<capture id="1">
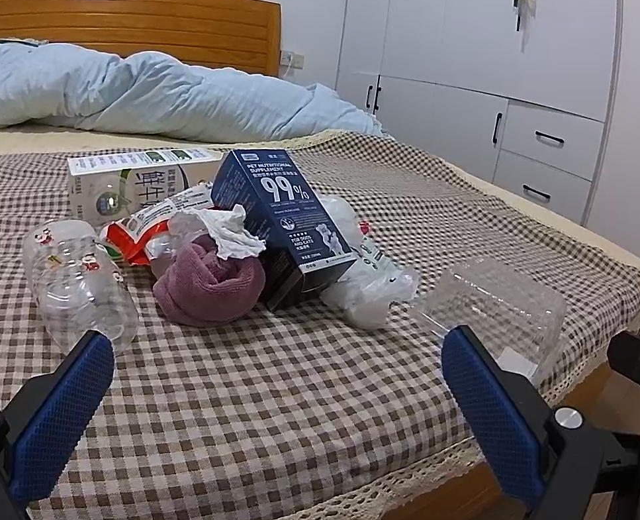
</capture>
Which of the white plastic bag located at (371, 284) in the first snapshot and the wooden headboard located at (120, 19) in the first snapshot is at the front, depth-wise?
the white plastic bag
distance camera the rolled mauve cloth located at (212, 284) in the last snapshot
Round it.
roughly 26cm
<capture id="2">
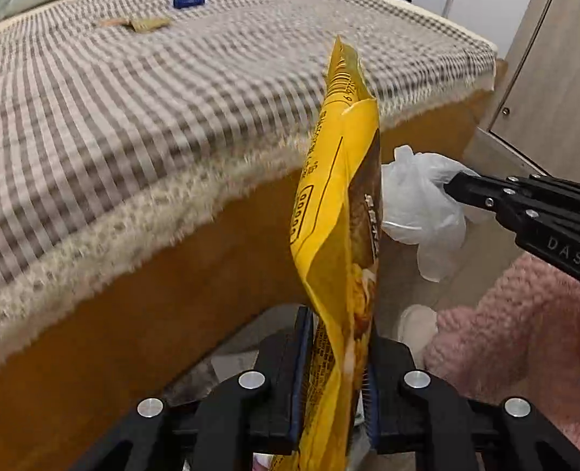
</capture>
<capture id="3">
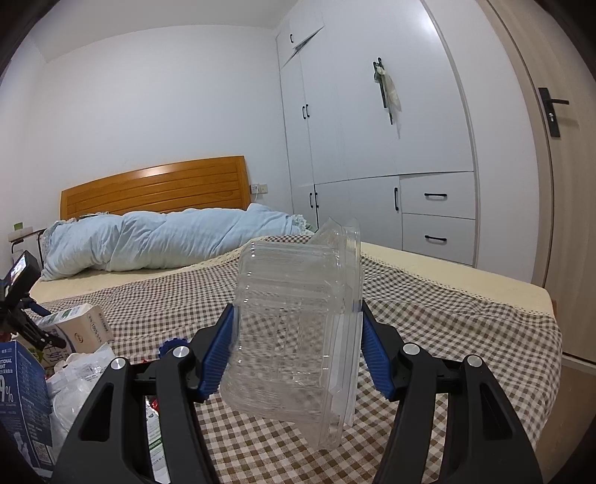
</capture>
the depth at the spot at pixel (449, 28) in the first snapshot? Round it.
roughly 157cm
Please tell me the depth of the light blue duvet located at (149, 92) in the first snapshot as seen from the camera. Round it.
roughly 92cm
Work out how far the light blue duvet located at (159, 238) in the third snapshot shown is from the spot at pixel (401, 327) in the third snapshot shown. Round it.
roughly 78cm
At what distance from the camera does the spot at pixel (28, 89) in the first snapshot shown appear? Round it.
roughly 89cm
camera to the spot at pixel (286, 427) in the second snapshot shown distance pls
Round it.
roughly 7cm
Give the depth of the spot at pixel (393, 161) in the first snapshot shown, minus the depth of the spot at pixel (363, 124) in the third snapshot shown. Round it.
-20cm
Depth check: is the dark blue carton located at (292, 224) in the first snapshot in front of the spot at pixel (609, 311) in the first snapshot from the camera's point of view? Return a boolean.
true
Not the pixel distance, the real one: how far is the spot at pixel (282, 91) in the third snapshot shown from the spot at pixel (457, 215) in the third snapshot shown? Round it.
roughly 202cm
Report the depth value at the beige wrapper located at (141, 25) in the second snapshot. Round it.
roughly 31cm
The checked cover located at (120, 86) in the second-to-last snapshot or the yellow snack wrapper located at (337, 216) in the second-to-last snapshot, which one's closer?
the yellow snack wrapper
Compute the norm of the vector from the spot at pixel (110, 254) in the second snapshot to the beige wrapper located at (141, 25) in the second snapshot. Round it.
roughly 32cm
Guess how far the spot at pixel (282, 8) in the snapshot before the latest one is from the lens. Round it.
roughly 43cm
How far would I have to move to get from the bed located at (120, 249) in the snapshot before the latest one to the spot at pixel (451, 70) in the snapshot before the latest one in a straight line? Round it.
roughly 44cm
